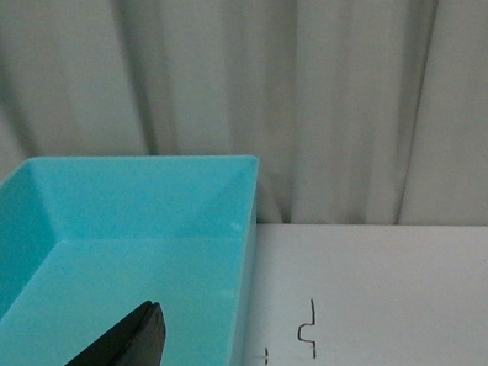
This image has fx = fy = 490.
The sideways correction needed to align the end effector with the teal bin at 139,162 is 7.2 inches to the left.
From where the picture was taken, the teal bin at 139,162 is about 19.8 inches away.
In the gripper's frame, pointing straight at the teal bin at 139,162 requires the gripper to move down.
